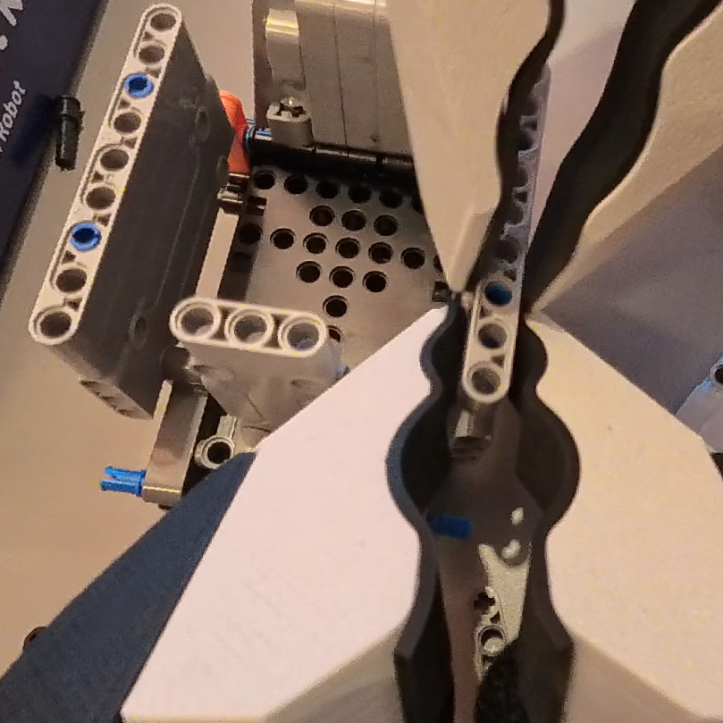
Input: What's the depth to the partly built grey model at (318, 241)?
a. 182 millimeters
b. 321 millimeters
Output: a
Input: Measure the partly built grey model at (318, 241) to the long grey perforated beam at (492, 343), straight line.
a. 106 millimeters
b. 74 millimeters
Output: b
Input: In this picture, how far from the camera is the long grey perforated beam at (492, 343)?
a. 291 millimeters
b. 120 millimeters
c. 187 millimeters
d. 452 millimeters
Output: b
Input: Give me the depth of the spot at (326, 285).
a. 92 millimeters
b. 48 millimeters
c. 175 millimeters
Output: c
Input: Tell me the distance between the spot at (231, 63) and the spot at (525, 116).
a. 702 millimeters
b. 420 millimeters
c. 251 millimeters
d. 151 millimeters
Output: d
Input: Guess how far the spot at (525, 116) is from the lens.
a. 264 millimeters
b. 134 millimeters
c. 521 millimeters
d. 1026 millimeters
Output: b
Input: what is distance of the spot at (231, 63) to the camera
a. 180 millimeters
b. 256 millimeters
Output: b
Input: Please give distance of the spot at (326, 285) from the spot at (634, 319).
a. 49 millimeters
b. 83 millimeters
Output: b
